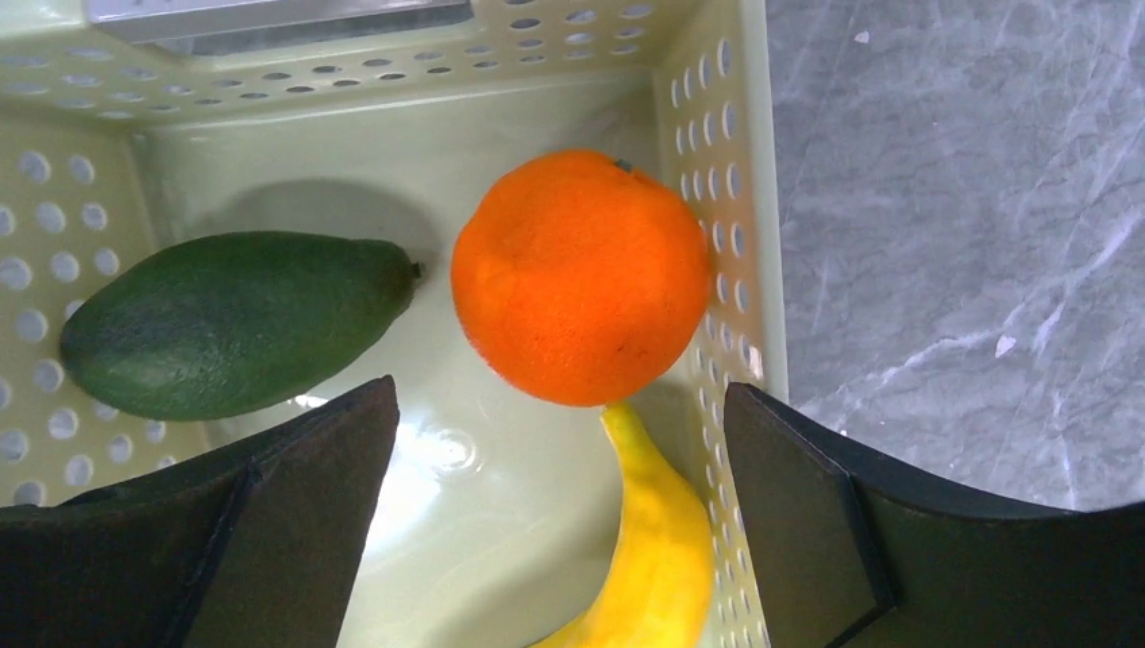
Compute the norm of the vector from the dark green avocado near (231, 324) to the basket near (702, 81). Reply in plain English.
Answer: The direct distance between the dark green avocado near (231, 324) and the basket near (702, 81) works out to 0.149 m.
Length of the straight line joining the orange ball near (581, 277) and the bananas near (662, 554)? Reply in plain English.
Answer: The real-world distance between the orange ball near (581, 277) and the bananas near (662, 554) is approximately 0.093 m.
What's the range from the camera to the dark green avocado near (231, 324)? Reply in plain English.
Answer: The dark green avocado near (231, 324) sits 0.162 m from the camera.
